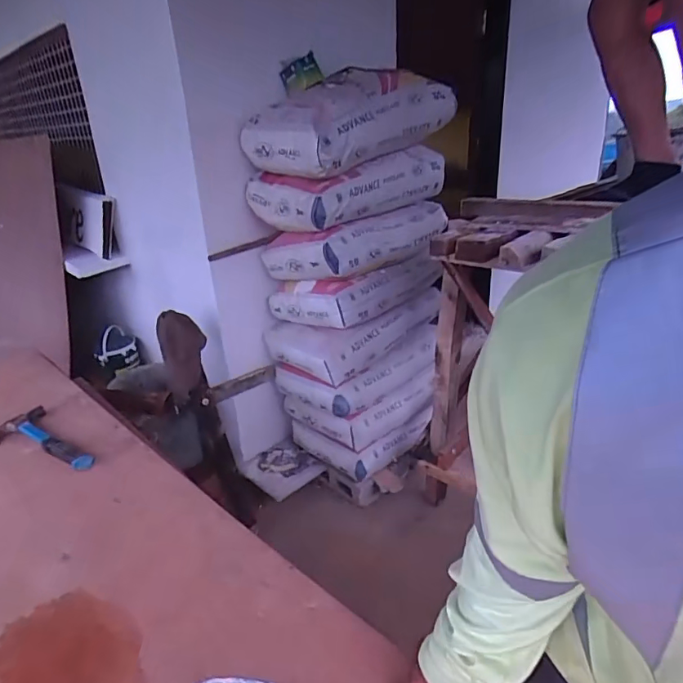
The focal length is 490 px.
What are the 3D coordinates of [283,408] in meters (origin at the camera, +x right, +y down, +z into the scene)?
(-0.218, 0.252, 1.862)

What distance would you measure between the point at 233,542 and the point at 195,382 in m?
0.81

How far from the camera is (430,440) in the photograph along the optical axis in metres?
1.60

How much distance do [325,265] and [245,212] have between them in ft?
2.37

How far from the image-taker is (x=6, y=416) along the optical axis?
121.0cm

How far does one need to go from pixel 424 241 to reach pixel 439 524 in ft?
3.14

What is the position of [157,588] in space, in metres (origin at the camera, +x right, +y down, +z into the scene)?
(-0.282, 0.378, 0.754)

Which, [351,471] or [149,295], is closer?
[351,471]

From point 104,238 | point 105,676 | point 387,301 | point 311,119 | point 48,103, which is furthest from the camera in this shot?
point 48,103

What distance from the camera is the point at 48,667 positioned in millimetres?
660

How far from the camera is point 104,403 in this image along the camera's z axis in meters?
1.28

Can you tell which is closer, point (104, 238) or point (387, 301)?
point (387, 301)

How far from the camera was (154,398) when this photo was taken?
4.841 ft

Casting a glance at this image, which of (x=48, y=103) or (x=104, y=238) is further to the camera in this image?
(x=48, y=103)

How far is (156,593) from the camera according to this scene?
2.450 ft

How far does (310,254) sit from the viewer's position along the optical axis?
1.40 metres

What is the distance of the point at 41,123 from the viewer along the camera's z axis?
2.27 meters

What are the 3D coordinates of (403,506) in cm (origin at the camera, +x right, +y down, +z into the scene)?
(21.4, 57.1, 170.8)

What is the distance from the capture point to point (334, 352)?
4.859 ft

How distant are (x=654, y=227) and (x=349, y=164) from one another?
4.005 ft

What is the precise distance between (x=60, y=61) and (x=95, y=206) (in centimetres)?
51.7

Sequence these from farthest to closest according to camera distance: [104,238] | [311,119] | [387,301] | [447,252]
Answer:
[104,238] > [387,301] > [311,119] > [447,252]

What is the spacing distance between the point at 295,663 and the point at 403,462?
119.6cm
